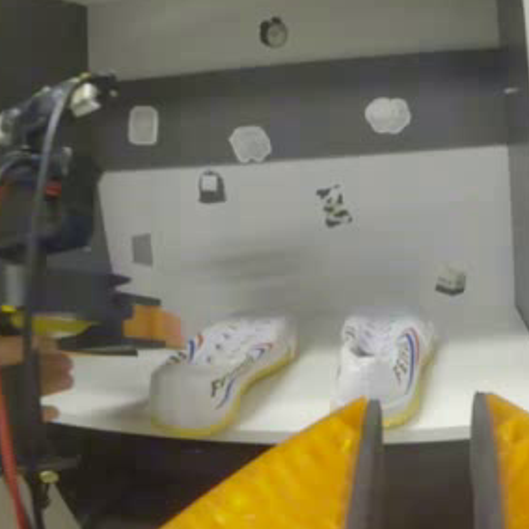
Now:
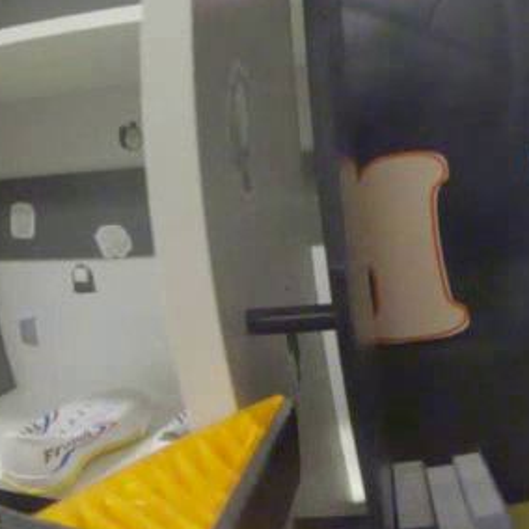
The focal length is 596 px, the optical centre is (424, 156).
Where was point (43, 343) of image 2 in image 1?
[159, 262]
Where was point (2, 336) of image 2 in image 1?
[111, 256]
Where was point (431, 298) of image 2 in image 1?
out of view
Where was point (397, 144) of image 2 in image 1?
out of view
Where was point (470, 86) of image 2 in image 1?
out of view
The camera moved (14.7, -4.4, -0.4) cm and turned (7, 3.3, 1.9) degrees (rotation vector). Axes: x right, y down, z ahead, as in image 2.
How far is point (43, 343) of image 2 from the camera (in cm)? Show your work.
Same point in image 1: (159, 262)
Lens distortion: too large to triangulate
Depth by eye ≈ 65.5 cm
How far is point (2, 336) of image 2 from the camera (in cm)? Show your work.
Same point in image 1: (111, 256)
Lens distortion: too large to triangulate
Depth by eye ≈ 64.8 cm
